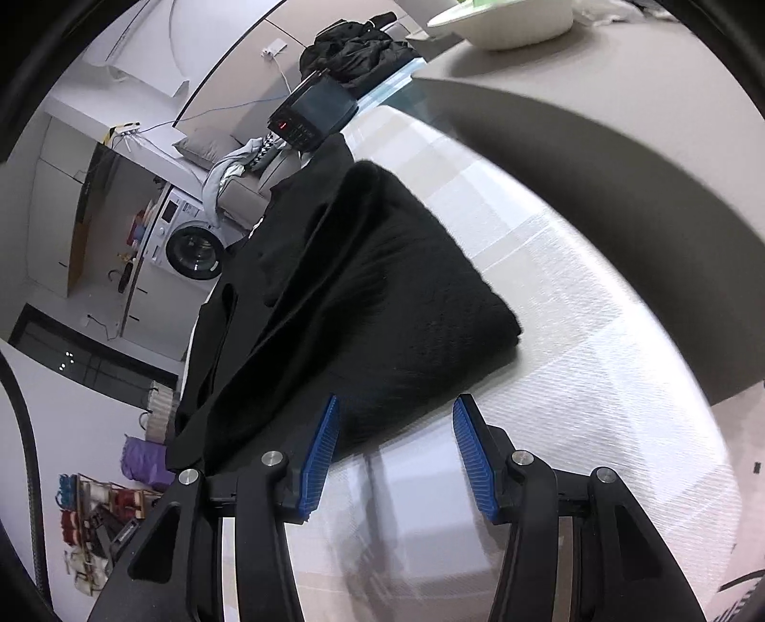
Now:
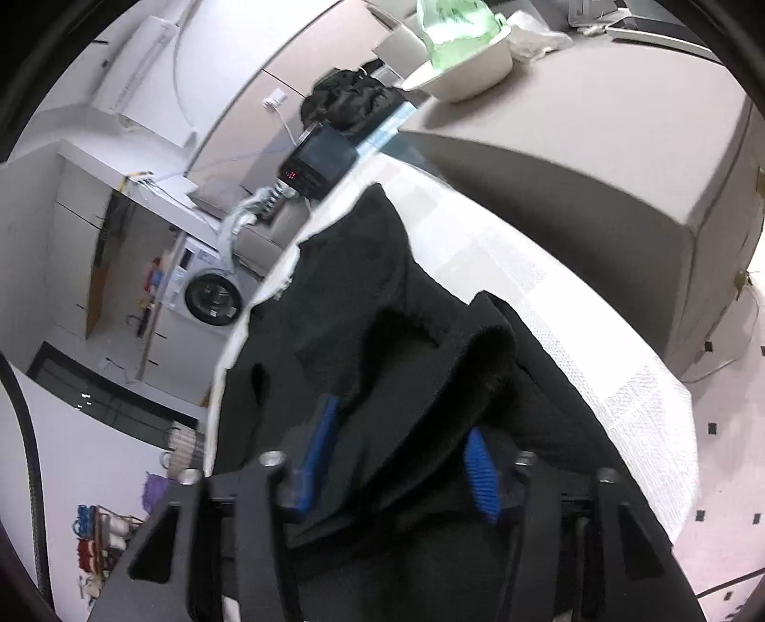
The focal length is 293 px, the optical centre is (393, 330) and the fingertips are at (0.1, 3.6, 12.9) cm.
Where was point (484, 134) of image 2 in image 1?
[528, 88]
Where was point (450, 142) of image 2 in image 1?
[480, 92]
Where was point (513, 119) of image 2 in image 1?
[571, 78]
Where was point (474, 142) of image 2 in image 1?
[512, 94]
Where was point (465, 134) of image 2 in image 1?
[502, 85]
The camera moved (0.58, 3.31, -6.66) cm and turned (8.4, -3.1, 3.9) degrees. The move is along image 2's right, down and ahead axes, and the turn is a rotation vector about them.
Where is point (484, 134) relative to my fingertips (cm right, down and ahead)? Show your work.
Same point in image 1: (528, 88)
Lens distortion: too large to triangulate
Depth ≈ 19.6 cm
Right of the camera ≈ 7.6 cm
Down from the camera ≈ -16.3 cm
Offset = (right, down, depth) - fingertips = (7.6, -16.3, 19.6) - (0.1, 3.6, 12.9) = (7.5, -19.9, 6.7) cm
Between the fingers? no
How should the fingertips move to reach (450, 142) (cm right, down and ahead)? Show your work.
Same point in image 1: (480, 92)
Lens distortion: too large to triangulate
Depth ≈ 24.7 cm
Right of the camera ≈ 5.7 cm
Down from the camera ≈ -18.9 cm
Offset = (right, down, depth) - fingertips = (5.7, -18.9, 24.7) - (0.1, 3.6, 12.9) = (5.6, -22.5, 11.8) cm
Between the fingers? no
